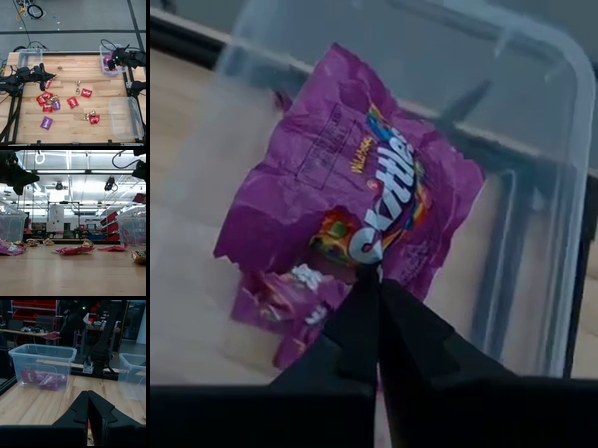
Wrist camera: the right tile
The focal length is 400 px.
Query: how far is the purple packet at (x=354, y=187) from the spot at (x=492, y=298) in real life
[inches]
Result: I get 10.9 in.
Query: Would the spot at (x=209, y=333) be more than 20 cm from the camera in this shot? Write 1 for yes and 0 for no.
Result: 1
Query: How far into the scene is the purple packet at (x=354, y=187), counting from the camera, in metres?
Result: Its depth is about 0.099 m.
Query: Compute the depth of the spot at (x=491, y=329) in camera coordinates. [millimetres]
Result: I'd estimate 337 mm.
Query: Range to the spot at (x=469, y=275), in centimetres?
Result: I'd estimate 34.8 cm.
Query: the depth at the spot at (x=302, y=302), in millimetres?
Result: Close to 280 mm.
